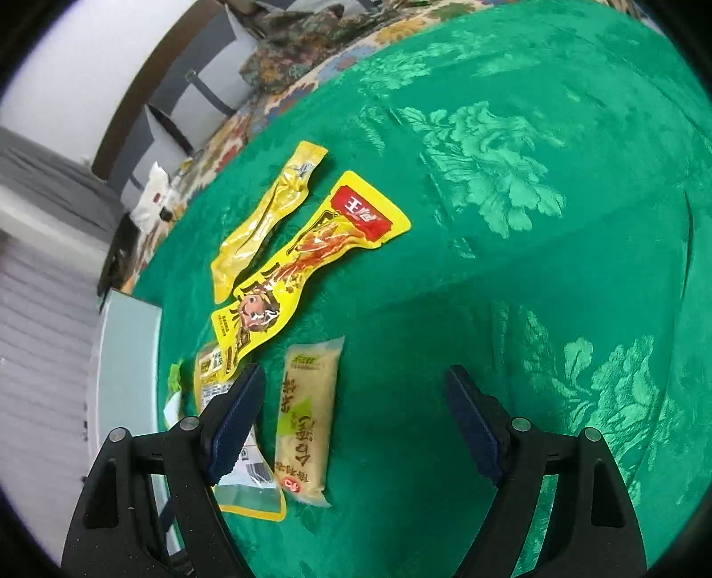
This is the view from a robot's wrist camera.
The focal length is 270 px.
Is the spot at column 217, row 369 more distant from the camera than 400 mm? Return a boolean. false
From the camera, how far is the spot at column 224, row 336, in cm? 19.1 cm
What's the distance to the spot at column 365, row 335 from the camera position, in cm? 15.0 cm
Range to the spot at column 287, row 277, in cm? 17.4 cm
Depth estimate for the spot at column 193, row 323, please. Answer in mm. 283 mm
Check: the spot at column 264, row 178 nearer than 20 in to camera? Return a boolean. true
